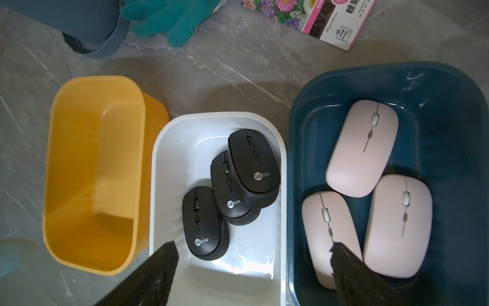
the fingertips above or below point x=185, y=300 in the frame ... above
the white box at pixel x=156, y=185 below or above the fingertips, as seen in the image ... above
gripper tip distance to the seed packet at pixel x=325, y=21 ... 11.2 inches
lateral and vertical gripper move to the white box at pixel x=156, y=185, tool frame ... left by 4.5 inches, then down by 1.6 inches
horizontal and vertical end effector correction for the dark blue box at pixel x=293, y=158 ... right by 1.9 inches, then up by 0.1 inches
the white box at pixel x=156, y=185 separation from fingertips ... 6.4 inches
